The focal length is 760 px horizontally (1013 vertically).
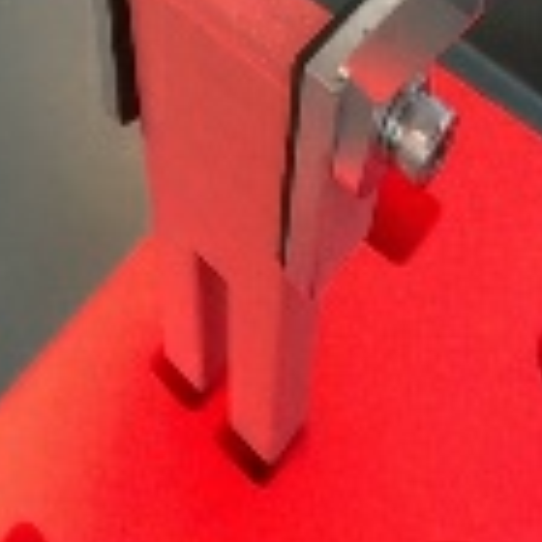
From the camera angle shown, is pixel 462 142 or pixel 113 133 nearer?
pixel 462 142

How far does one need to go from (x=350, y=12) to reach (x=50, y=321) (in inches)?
7.59

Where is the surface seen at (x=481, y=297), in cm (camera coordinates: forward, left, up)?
(22.1, -5.9, -0.6)

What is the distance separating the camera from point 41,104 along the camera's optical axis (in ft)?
1.077

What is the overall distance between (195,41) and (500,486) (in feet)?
0.398

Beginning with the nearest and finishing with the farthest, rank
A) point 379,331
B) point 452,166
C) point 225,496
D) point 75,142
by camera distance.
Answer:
point 225,496 < point 379,331 < point 452,166 < point 75,142

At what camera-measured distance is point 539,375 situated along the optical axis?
0.210 meters

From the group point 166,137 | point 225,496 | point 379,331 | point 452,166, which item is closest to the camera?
point 166,137

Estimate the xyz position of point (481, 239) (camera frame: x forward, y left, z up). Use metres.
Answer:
(0.230, -0.061, 0.007)

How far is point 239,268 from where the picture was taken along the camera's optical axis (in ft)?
0.497

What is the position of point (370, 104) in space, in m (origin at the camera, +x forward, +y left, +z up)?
(0.105, -0.013, 0.017)

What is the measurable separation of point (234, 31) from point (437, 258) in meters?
0.123

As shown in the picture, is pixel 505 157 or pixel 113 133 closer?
pixel 505 157

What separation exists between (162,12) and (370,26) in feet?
0.122

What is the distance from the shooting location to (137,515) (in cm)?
19.1

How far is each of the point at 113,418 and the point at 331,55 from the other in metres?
0.119

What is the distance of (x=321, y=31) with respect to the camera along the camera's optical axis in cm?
11.7

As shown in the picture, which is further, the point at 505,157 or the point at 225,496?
the point at 505,157

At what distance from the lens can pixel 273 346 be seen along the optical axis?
15.7 centimetres

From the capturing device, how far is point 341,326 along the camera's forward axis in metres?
0.217

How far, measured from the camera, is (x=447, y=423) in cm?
20.4

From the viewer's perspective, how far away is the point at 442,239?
0.230m

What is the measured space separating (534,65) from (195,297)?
20.5 cm
